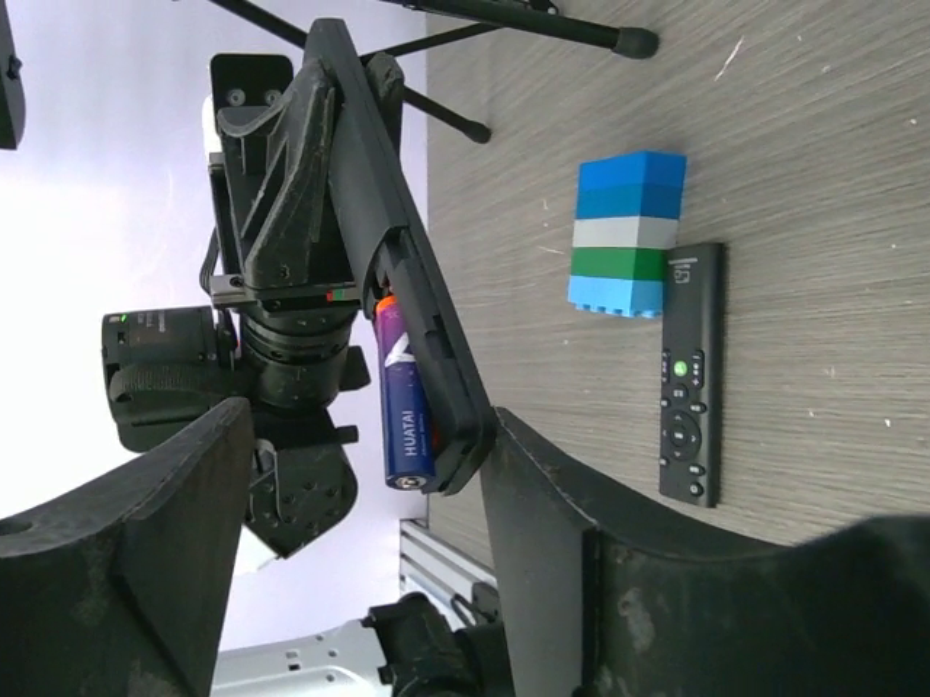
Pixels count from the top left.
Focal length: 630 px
Should the end effector go left or right so it's aligned with the remote control? Answer: right
How far must I translate sideways so my jaws align with the purple battery? Answer: 9 millimetres to the right
Along the tool's pointing axis, how far past the tip is the remote control? Answer: 148 millimetres
